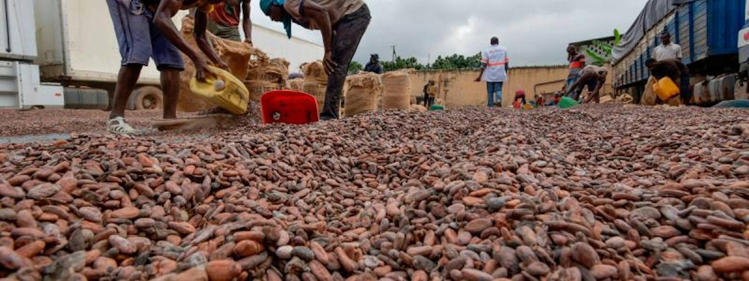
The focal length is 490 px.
Input: I'm checking: the dark trousers at (344, 57) further than 2 meters from the camera? Return a boolean.
Output: true
Input: Which one is farther, camera-wise: the surface at (533, 236) or the surface at (129, 10)?
Output: the surface at (129, 10)
Input: Let me know the depth of the yellow plastic jerrycan at (222, 91).
Output: 3.40 meters
Input: From this vantage point, how far off is the surface at (196, 195)?
Output: 1.95 meters
